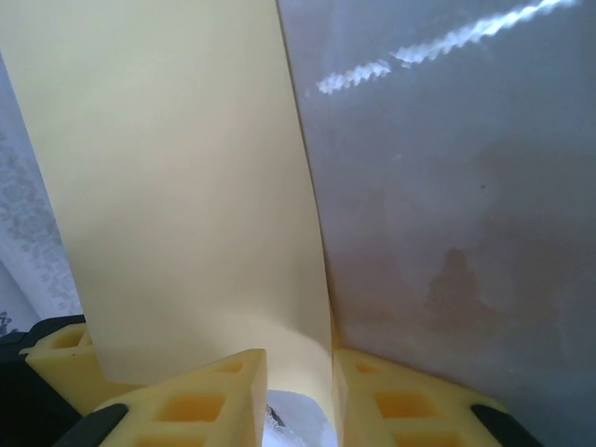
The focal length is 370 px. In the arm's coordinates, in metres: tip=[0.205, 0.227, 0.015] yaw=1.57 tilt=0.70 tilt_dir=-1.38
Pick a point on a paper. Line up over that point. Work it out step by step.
Paper: pixel (187, 186)
Going straight down, the gripper lands at: (313, 352)
Offset right in the picture: about -0.037 m
Offset up in the picture: about 0.039 m
Picture right, in the arm's axes = (cos(yaw), sin(yaw)) = (cos(1.57), sin(1.57)) = (0.001, 1.000)
Picture up, in the arm's axes = (-sin(yaw), cos(yaw)) = (-1.000, 0.001)
Move = offset right * picture right + offset up * picture up = -0.037 * (0.001, 1.000) + 0.039 * (-1.000, 0.001) = (-0.039, -0.037) m
Goal = tip + move = (0.205, 0.227) + (-0.039, -0.037) = (0.166, 0.190) m
Length of the move = sqrt((-0.039)^2 + (-0.037)^2) = 0.054 m
Lined up before moving (within 0.02 m)? 0.054 >= 0.02, so no
